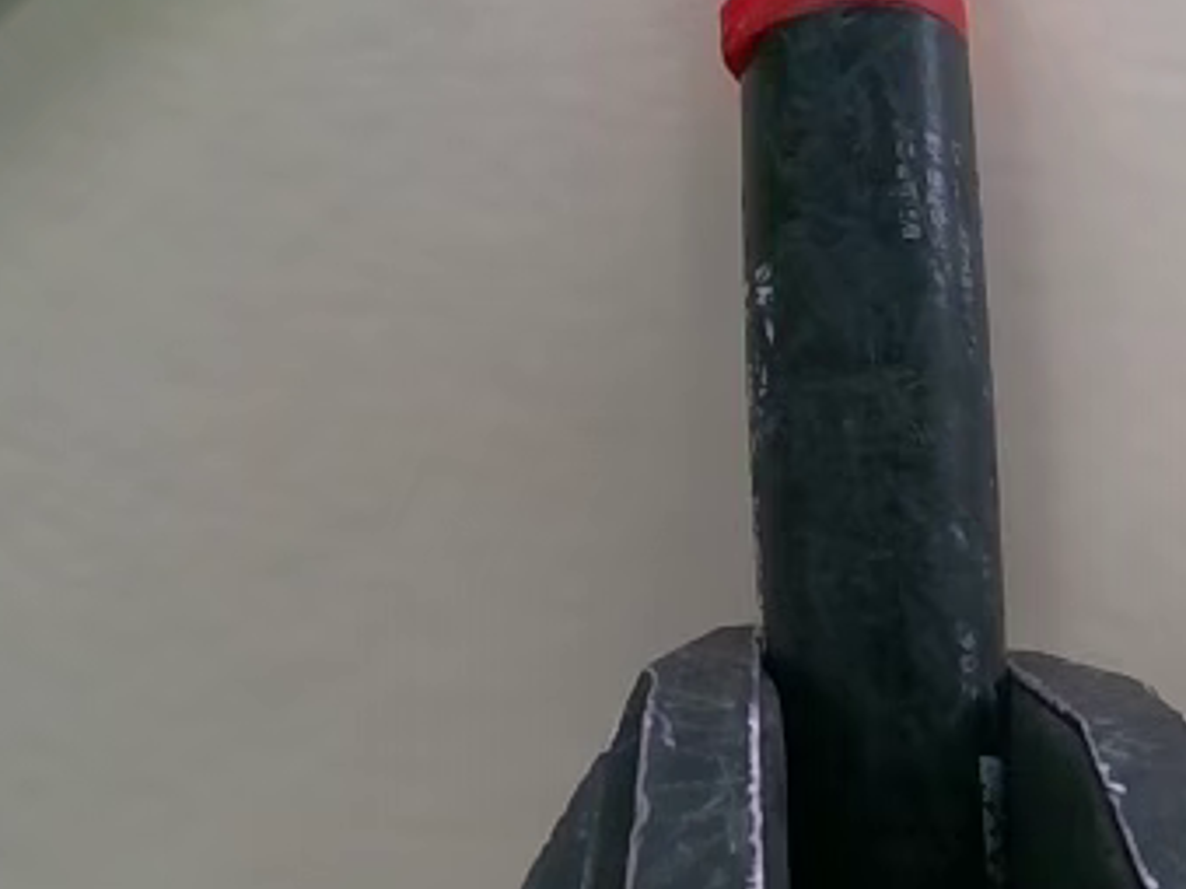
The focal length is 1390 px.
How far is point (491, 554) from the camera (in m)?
0.113
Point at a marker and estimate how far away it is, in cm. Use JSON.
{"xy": [844, 22], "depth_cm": 9.8}
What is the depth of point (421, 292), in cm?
11.8
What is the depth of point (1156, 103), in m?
0.115
